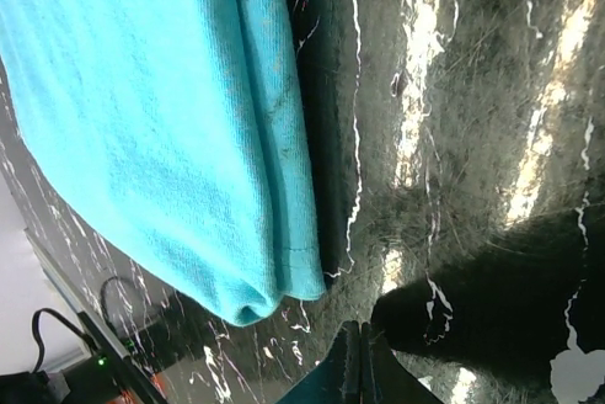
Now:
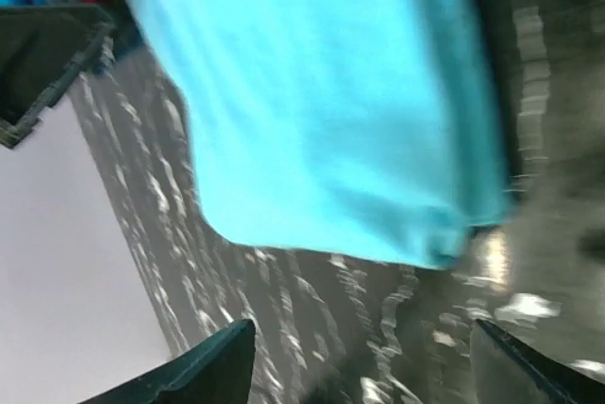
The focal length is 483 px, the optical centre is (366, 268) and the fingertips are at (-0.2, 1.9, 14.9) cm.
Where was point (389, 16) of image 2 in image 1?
[199, 75]
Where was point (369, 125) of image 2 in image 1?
[177, 176]
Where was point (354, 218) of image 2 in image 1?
[167, 261]
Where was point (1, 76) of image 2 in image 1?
out of view
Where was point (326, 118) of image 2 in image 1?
[129, 146]
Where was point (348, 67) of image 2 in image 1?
[155, 104]
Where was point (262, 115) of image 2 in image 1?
[63, 105]
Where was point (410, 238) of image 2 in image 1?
[223, 298]
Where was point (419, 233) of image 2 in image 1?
[232, 297]
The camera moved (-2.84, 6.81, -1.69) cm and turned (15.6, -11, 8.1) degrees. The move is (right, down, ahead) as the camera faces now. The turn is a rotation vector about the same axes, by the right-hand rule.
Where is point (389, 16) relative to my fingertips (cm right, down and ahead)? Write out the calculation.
Same point in image 1: (199, 75)
Lens distortion: small
With the camera's turn undone = (199, 75) rotated by (-15.6, 11, -8.1) degrees = (291, 237)
Disparity in y = 237 − 16 = 221 px
Pixels from centre = 237 − 268 = -31 px
Depth = (focal length × move down − pixels from centre × move ahead) ÷ disparity = (483 × 6.81 − (-31) × (-1.69)) ÷ 221 = (3289.23 − 52.39) ÷ 221 = 3236.84 ÷ 221 = 14.6 cm
Right of the camera = (x − centre x) × depth ÷ focal length = (389 − 366) × 14.6 ÷ 483 = 0.7 cm
Down from the camera = (y − centre y) × depth ÷ focal length = (16 − 268) × 14.6 ÷ 483 = -7.6 cm
Offset = (right, down, depth) − fingertips = (0.7, -7.6, 14.6) − (-0.2, 1.9, 14.9) = (0.9, -9.5, -0.3) cm
If I closed now, would that point be between the fingertips? no
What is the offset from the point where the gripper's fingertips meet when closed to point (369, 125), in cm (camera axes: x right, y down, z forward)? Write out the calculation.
Same point in image 1: (177, 176)
Lens distortion: small
With the camera's turn undone = (177, 176) rotated by (-15.6, 11, -8.1) degrees = (278, 330)
Disparity in y = 330 − 125 = 205 px
Pixels from centre = 330 − 268 = 62 px
Depth = (focal length × move down − pixels from centre × move ahead) ÷ disparity = (483 × 6.81 − 62 × (-1.69)) ÷ 205 = (3289.23 − (-104.78)) ÷ 205 = 3394.01 ÷ 205 = 16.6 cm
Right of the camera = (x − centre x) × depth ÷ focal length = (369 − 366) × 16.6 ÷ 483 = 0.1 cm
Down from the camera = (y − centre y) × depth ÷ focal length = (125 − 268) × 16.6 ÷ 483 = -4.9 cm
Offset = (right, down, depth) − fingertips = (0.1, -4.9, 16.6) − (-0.2, 1.9, 14.9) = (0.3, -6.8, 1.7) cm
If I closed now, would that point be between the fingertips? no
